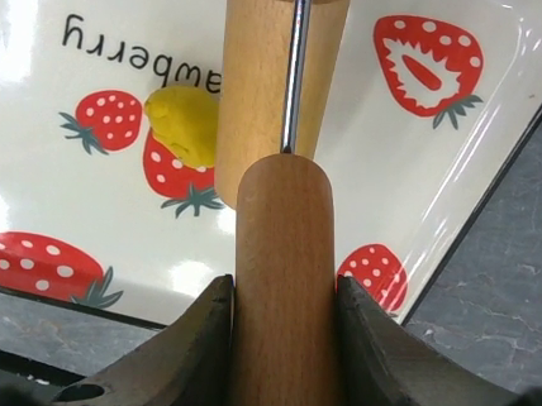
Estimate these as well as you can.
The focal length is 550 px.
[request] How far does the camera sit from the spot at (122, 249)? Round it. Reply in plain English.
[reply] 33 cm or so.
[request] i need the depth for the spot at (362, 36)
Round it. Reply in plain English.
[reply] About 26 cm from the camera.
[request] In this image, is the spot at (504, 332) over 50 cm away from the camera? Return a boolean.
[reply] false
